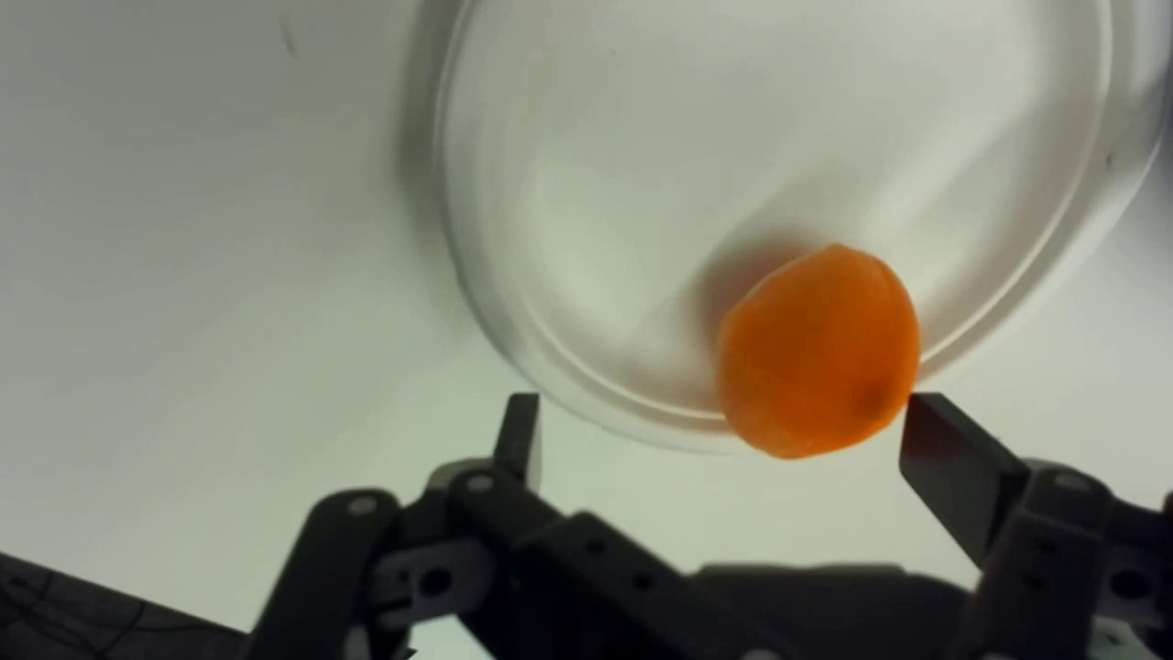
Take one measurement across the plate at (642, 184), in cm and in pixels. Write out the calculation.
Actual span ≈ 18.1 cm
Edges: (447, 226), (1112, 226)
Apparent span = 1112 - 447 = 665 px
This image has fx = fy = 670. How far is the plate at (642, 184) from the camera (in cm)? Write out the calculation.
Depth = focal length × actual span / apparent span = 670 × 18.1 / 665 = 18.2 cm
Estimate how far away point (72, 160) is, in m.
0.157
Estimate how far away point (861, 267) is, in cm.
16.9
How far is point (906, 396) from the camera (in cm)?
17.3
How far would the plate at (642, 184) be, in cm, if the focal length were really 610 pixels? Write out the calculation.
Depth = focal length × actual span / apparent span = 610 × 18.1 / 665 = 16.6 cm
